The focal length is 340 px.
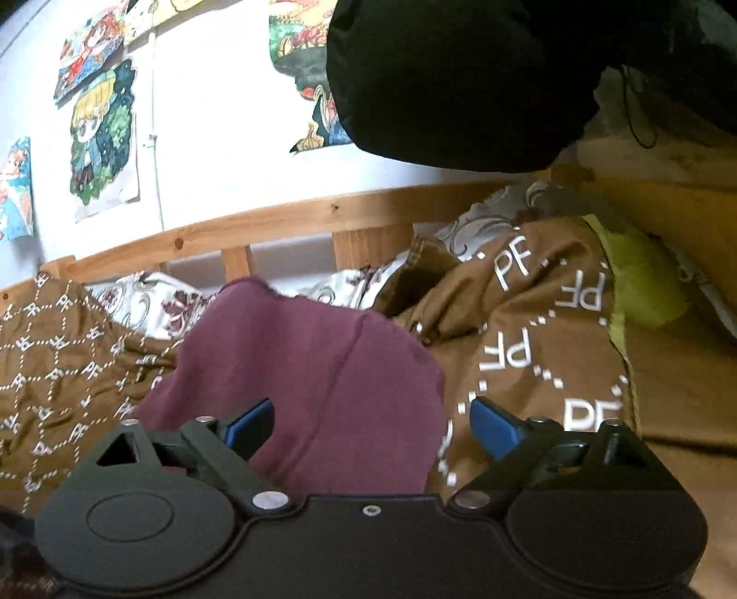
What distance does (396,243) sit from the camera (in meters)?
0.491

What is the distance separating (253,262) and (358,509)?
1.757ft

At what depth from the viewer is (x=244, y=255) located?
1.706ft

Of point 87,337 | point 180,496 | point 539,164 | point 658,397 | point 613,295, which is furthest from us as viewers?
point 87,337

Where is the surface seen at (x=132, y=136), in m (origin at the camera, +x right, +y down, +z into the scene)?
(-0.513, -0.384, 0.516)

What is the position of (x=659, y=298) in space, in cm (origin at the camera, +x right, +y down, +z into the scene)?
(20.5, -1.3, 18.4)

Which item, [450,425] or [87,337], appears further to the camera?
[87,337]

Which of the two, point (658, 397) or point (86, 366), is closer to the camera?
point (658, 397)

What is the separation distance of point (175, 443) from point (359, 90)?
0.265m

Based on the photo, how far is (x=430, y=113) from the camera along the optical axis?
221 mm

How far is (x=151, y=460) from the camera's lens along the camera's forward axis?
62mm

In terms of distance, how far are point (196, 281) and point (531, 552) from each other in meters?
0.630

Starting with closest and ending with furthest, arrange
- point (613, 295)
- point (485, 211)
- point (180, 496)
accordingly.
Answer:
1. point (180, 496)
2. point (613, 295)
3. point (485, 211)

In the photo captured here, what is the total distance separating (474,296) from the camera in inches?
8.82

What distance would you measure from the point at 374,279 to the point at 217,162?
15.34 inches

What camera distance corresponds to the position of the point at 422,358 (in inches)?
8.57

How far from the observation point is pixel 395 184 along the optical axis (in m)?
0.524

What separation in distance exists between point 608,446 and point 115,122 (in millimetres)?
898

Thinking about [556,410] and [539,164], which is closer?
[556,410]

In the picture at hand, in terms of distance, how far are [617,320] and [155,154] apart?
76.8cm

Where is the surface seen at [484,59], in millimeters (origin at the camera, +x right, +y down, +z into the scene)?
(72, -170, 171)

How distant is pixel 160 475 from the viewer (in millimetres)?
55

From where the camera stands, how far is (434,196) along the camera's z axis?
46.5 centimetres
